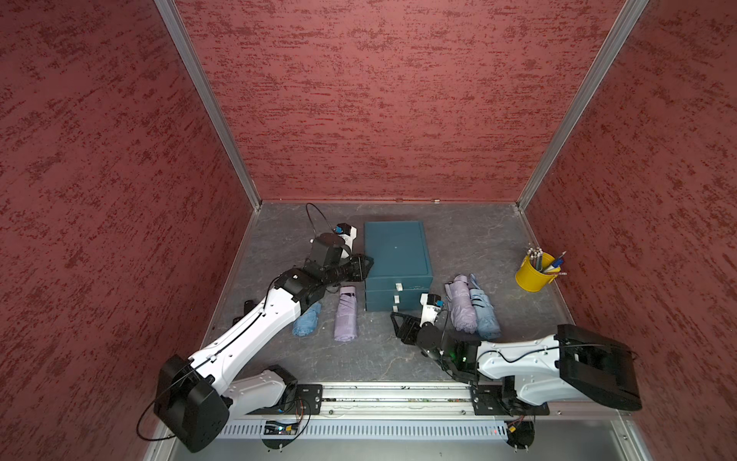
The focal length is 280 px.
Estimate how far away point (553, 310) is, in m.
0.934
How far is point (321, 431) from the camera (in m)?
0.714
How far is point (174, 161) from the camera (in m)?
0.768
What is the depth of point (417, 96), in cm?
89.7
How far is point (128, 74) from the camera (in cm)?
62.2
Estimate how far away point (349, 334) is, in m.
0.834
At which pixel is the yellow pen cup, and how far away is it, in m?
(529, 279), 0.927 m
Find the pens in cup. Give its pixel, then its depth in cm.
(535, 254), 85.7 cm
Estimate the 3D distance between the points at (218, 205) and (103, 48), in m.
0.506
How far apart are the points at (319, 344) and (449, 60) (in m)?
0.932
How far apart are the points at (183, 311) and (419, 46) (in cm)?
101.7
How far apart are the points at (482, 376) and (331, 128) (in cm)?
86.7
